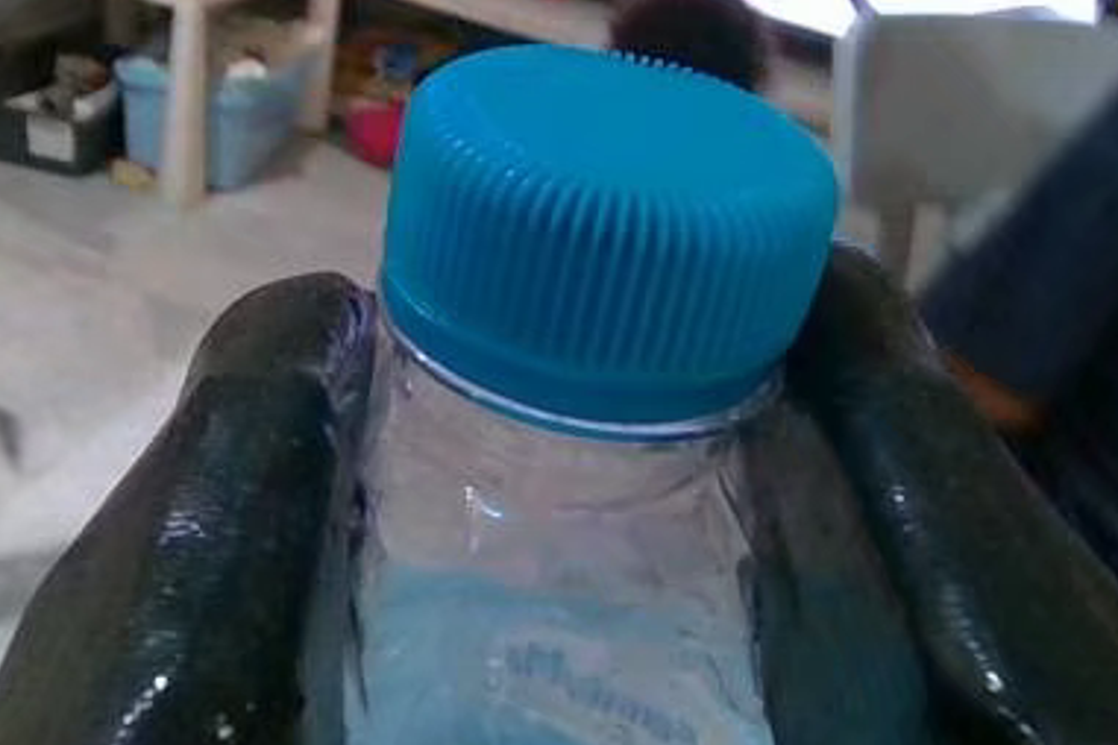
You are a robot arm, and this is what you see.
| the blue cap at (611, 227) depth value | 6.7 cm. |
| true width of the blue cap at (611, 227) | 2.7 cm. |
